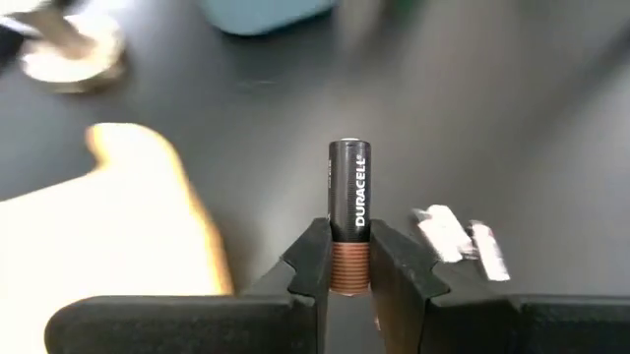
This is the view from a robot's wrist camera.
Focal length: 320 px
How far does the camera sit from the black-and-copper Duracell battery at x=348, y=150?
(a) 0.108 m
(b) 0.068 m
a
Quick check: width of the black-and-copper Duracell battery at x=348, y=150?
0.014 m.
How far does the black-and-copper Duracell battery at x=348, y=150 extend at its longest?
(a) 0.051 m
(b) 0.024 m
a
